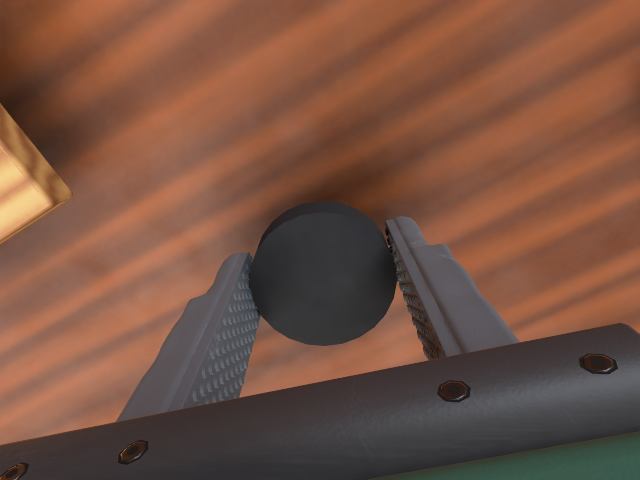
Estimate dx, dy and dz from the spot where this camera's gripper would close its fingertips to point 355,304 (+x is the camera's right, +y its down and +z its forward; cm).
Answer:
(1.2, 1.5, -2.0)

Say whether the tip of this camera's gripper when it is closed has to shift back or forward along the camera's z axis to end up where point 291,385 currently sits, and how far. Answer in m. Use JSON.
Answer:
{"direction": "forward", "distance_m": 0.048}

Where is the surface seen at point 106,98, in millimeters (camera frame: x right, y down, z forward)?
(-89, -59, 184)

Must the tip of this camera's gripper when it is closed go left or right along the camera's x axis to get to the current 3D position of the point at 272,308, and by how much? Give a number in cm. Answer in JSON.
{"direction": "left", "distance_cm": 1.9}

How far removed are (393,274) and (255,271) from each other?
0.052 meters

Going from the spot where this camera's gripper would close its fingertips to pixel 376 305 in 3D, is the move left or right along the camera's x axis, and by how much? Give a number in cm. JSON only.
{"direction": "right", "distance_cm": 2.0}

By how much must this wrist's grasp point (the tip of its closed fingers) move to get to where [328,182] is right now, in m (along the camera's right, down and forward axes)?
(0.003, -0.035, 0.011)

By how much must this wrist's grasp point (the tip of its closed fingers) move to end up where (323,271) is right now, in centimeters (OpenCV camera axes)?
(0.0, 0.2, -2.5)

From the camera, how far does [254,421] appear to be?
69 millimetres

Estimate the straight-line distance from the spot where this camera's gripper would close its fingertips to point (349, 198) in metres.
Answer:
0.033

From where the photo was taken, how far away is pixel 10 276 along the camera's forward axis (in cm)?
21.2

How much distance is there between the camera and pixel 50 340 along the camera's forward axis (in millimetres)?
224

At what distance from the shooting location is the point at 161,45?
177 millimetres

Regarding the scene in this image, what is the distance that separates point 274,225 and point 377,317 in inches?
2.10

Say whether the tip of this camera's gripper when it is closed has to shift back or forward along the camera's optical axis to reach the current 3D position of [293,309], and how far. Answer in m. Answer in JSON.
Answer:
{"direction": "back", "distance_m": 0.019}

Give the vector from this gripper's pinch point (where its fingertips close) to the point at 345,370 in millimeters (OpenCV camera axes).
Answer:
(12, 59, 45)

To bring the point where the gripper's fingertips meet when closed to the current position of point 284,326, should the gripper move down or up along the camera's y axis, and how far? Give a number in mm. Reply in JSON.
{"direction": "down", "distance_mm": 24}

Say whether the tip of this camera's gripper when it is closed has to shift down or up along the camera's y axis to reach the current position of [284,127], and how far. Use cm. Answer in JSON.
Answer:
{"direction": "up", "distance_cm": 5.7}

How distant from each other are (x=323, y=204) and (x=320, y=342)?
0.179 feet

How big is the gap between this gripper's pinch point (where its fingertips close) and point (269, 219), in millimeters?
35
